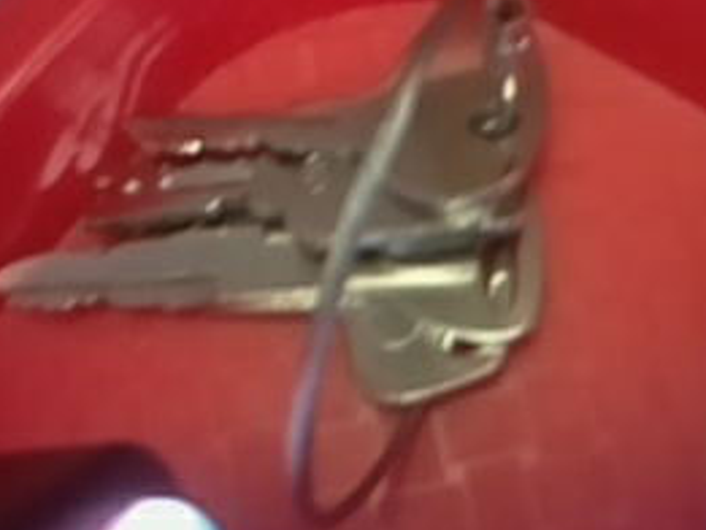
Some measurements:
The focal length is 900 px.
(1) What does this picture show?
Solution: It is a blurry close-up of several metal keys and a large thin ring resting on something red, with a dark, shiny object at the bottom left corner.
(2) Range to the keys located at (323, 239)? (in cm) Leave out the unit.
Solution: 9.6
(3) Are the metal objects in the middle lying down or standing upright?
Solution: Lying down
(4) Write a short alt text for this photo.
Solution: A bunch of silver-coloured keys with a thin metal ring on a red surface.
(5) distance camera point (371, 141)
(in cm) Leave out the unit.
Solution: 9.9
